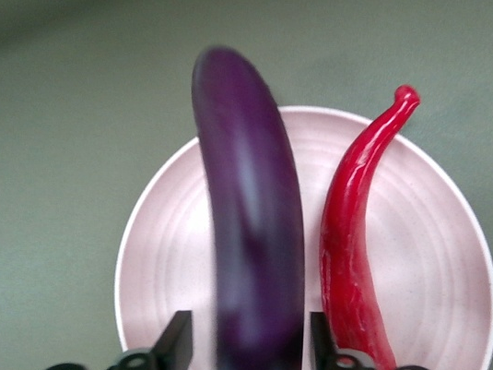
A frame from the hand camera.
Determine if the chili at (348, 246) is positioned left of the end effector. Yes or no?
No.
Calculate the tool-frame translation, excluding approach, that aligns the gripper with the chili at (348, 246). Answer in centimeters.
Right: 5 centimeters, up: 3 centimeters.
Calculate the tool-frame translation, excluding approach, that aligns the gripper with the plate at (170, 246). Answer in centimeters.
Left: 5 centimeters, up: 3 centimeters.
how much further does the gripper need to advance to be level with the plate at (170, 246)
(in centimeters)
5 centimeters.
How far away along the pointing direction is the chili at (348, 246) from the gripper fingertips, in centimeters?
3 centimeters.
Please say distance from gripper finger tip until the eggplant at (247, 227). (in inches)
2 inches.
